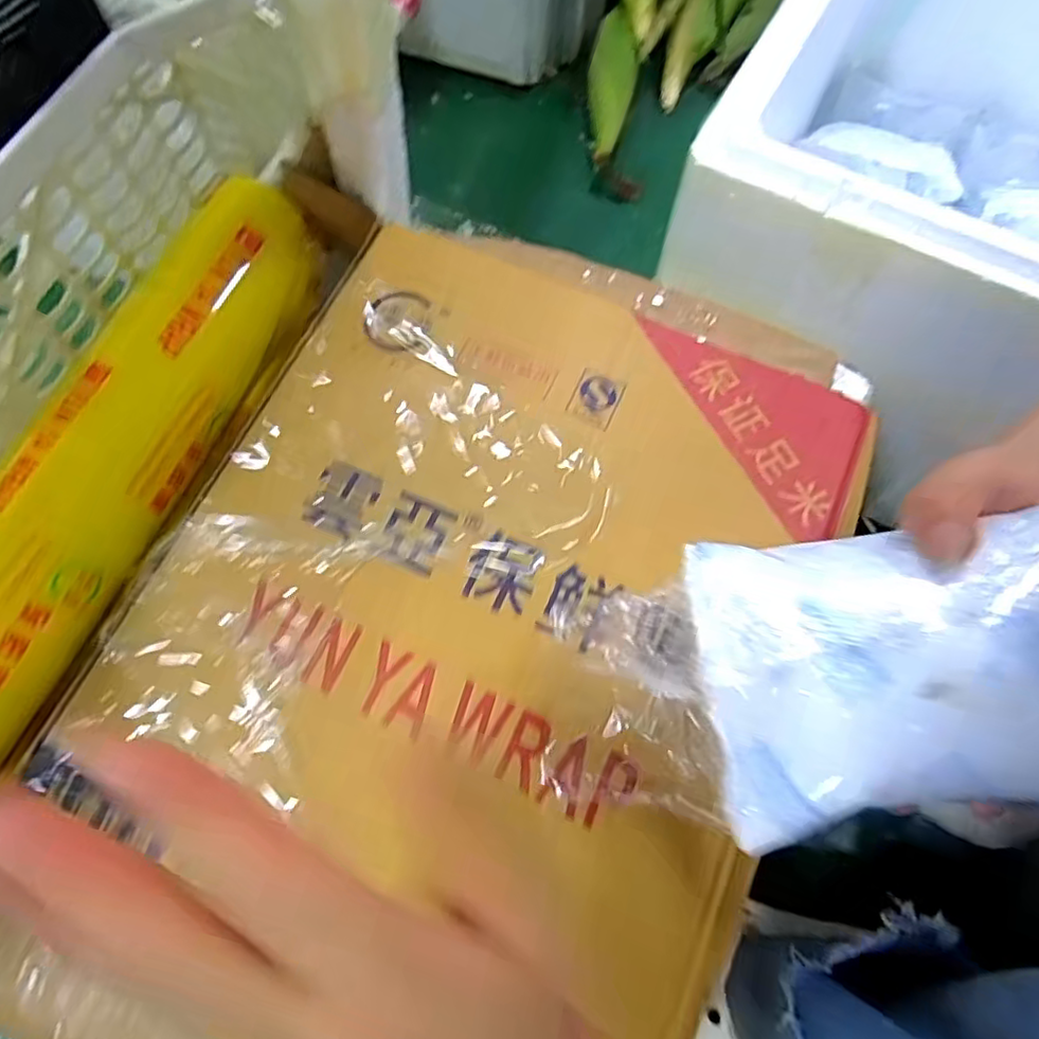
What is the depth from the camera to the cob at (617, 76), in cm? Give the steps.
Edge pixels: (625, 11), (594, 163)
Actual size across the view ≈ 19.6 cm
Apparent size = sqrt((625 - 594)^2 + (163 - 11)^2) = 155 px
Focal length ≈ 660 px
Depth = focal length * actual size / apparent size = 660 * 19.6 / 155 = 83.5 cm
